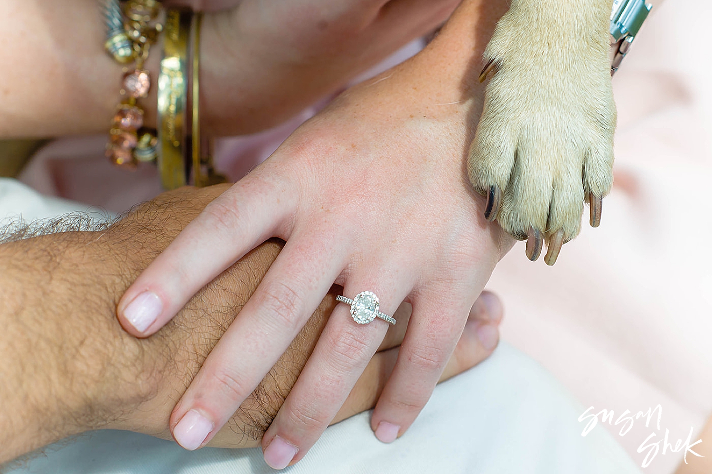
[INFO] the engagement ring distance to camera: 176 millimeters
